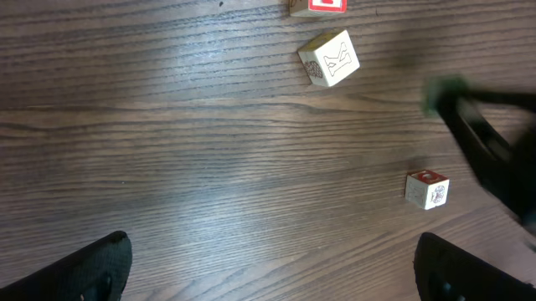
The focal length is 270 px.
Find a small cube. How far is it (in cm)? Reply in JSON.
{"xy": [427, 184], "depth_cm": 28.1}
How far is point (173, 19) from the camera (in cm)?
18.0
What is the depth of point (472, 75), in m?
0.294
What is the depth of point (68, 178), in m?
0.186
